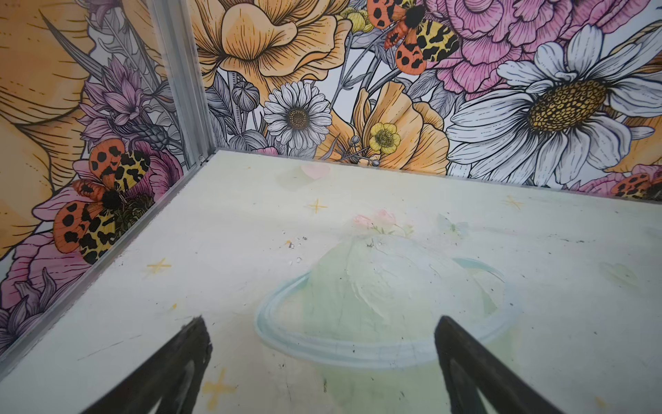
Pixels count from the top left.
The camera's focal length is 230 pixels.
depth of the surface at (461, 185) relative to the surface at (103, 241), how much more
[a] 0.247 m
[b] 0.542 m
[c] 0.051 m
[d] 0.112 m
d
Now find how far the surface at (59, 152) is from the surface at (471, 256).
[a] 0.474 m
[b] 4.778 m
[c] 1.023 m
[d] 2.211 m
a
I'm wondering how far the surface at (308, 294) is from the surface at (314, 282).
0.015 m.
Given the surface at (507, 146) and the surface at (59, 152), return the one farther from the camera.
[a] the surface at (59, 152)
[b] the surface at (507, 146)
b
Find the real distance, not the image one, between the surface at (461, 185) and the surface at (103, 241).
[a] 0.547 m
[b] 0.783 m
[c] 0.382 m
a
